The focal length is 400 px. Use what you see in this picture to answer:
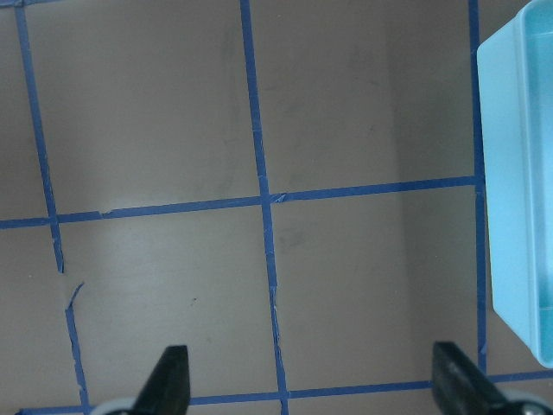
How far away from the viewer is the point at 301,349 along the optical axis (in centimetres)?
48.3

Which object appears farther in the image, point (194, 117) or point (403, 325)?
point (403, 325)

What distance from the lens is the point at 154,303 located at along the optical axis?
1.570 feet

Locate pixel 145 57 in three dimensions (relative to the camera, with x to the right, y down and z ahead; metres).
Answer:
(-0.144, -0.163, 0.437)

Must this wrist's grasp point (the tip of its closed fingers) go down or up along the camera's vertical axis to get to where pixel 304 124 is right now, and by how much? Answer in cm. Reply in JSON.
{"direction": "up", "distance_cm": 15.0}

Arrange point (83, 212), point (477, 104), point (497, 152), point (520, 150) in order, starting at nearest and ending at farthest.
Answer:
point (520, 150), point (497, 152), point (477, 104), point (83, 212)

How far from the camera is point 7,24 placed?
43.5 cm

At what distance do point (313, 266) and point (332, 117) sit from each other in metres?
0.171

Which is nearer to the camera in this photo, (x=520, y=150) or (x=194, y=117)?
(x=520, y=150)

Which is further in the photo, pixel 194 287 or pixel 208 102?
pixel 194 287

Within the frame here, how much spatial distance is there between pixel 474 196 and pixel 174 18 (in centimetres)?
38.2

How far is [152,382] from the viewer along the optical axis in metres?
0.119

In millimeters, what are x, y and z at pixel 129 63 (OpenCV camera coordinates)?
(-163, -157, 438)

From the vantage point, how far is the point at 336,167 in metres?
0.450

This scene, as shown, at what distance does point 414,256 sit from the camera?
0.462 metres

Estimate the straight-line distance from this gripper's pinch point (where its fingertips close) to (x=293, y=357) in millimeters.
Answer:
347

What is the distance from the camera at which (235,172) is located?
45.3cm

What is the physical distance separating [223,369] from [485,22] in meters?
0.489

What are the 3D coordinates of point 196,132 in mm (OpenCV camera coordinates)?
(-91, -83, 448)

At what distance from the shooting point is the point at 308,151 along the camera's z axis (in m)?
0.448

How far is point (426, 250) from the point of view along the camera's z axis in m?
0.461

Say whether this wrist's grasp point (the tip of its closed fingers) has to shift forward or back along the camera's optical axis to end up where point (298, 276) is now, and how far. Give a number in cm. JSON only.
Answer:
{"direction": "forward", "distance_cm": 30.9}

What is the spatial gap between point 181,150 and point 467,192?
1.065 ft

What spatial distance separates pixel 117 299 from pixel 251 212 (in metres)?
0.193

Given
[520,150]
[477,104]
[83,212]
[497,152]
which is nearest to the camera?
[520,150]

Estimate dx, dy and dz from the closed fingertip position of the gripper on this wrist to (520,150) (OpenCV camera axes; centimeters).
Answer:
(20.4, -10.8, 19.7)

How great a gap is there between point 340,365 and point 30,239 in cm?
39.6
